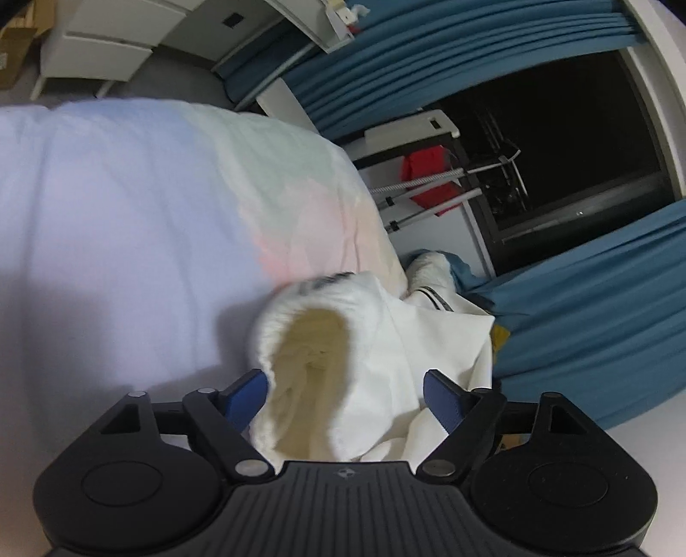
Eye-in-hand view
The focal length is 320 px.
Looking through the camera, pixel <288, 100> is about 1.13 m away.
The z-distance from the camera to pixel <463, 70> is 1.22 m.
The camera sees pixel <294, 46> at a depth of 1.32 m.
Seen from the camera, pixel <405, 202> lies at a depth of 1.57 m.
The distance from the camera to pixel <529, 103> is 1.35 m.
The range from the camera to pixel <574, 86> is 1.20 m.
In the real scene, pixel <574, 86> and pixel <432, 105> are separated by 0.93 m, point to point.
